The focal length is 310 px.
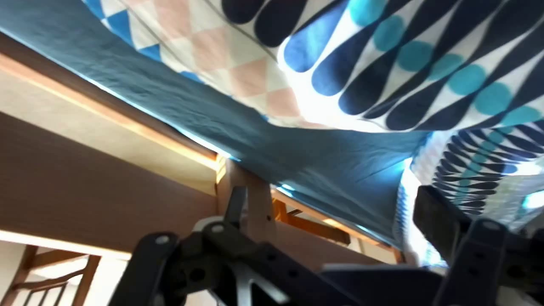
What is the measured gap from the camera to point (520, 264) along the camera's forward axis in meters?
0.111

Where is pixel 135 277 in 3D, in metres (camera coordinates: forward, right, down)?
(0.090, -0.040, 0.035)

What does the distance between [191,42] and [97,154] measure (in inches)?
12.92

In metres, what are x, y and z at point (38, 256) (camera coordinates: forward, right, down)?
(1.322, -0.998, 0.429)

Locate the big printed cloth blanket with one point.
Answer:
[361, 63]

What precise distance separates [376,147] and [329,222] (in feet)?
1.518

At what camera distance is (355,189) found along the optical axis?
0.756 metres

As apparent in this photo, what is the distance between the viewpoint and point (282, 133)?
0.536 meters

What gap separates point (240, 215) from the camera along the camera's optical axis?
12.8 cm

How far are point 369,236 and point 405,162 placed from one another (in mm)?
512

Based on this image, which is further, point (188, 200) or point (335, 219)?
point (335, 219)

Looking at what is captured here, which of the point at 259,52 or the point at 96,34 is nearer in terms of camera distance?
the point at 259,52

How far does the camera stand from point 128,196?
0.441 meters

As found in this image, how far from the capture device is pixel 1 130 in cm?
33.7

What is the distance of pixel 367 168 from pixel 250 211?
26.9 cm

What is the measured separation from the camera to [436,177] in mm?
650

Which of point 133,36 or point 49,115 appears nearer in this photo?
point 133,36

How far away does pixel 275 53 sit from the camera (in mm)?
165

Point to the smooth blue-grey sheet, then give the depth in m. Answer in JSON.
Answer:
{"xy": [323, 155], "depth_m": 0.613}
